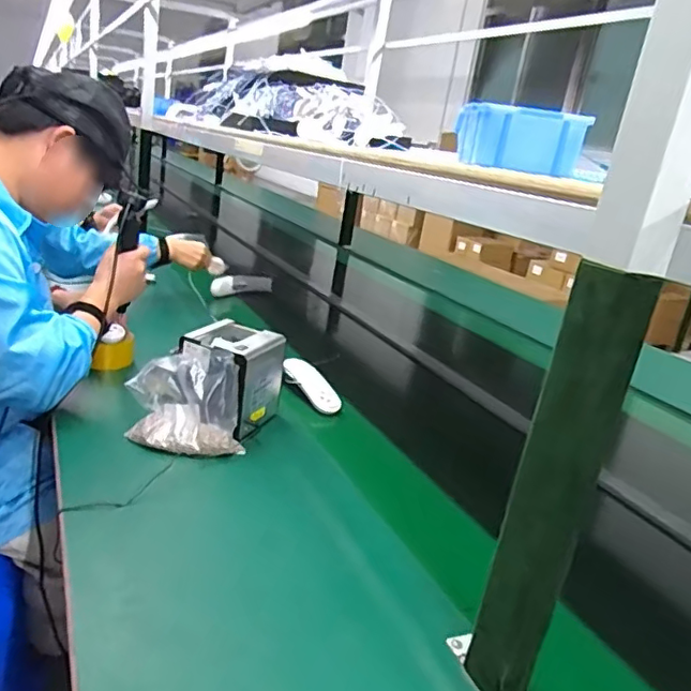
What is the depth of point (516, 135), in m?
0.677
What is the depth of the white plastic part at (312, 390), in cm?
112.0
